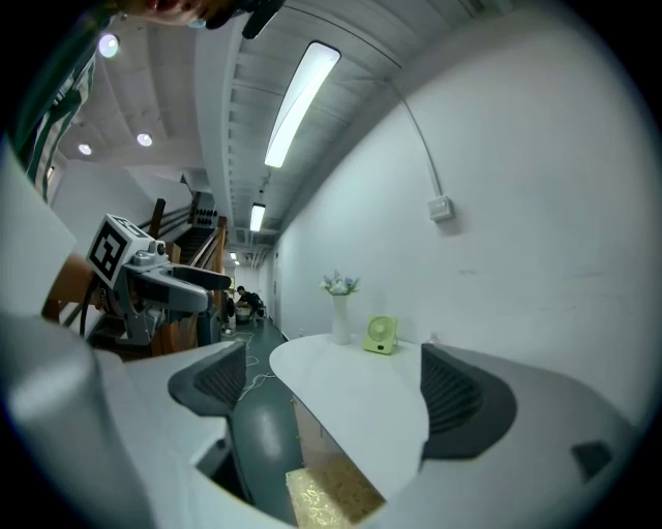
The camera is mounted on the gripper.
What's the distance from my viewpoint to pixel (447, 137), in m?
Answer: 0.51
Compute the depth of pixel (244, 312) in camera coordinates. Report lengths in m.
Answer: 3.53
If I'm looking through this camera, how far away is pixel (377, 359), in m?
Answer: 0.53
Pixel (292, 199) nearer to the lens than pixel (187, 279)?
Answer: Nope.
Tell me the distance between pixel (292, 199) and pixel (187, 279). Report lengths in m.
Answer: 2.86
